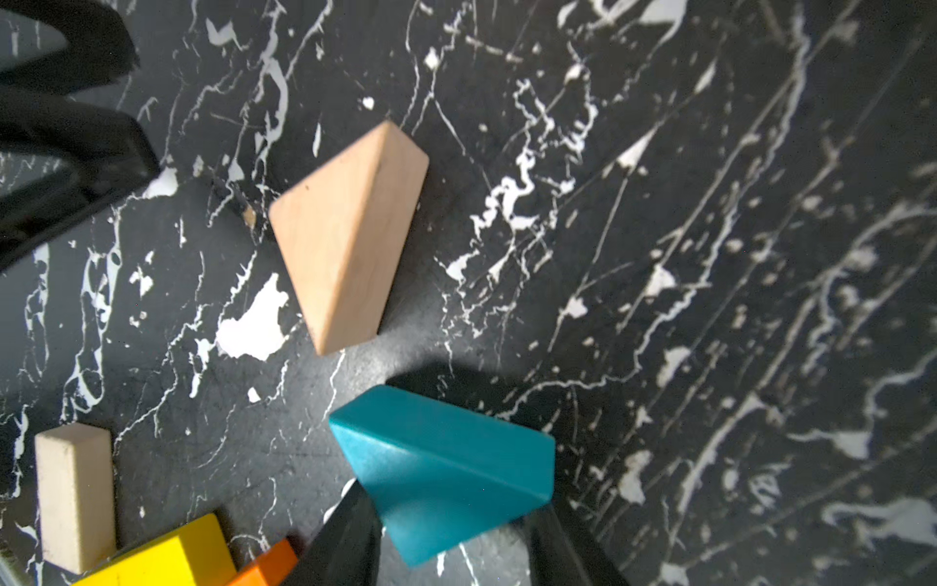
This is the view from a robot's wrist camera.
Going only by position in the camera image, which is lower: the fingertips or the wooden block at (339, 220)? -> The fingertips
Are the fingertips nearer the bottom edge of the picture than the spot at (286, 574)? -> No
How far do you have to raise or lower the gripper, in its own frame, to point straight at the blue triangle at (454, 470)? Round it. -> 2 centimeters up
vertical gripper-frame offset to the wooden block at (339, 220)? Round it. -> 7 centimeters up
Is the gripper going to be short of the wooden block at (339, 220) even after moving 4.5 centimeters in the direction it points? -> No
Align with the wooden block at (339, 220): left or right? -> Left
